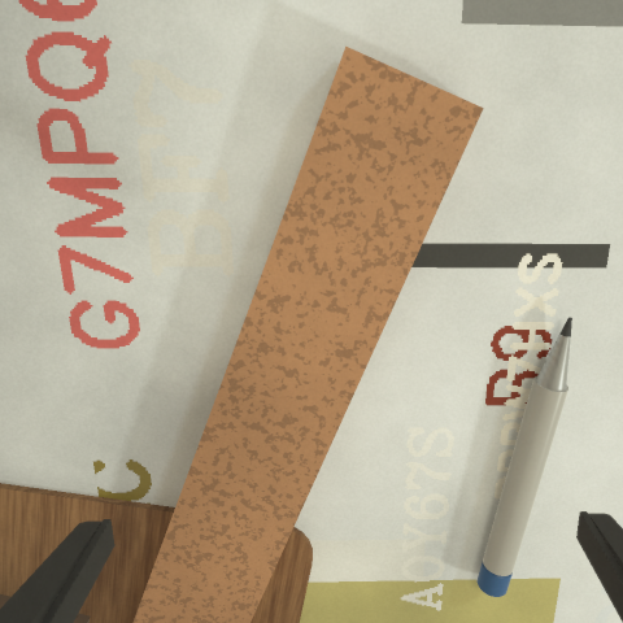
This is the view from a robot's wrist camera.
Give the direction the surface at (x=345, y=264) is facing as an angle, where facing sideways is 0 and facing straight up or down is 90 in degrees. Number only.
90
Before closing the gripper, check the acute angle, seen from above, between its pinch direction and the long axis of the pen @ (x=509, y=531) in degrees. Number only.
81
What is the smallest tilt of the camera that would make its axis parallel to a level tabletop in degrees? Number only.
69
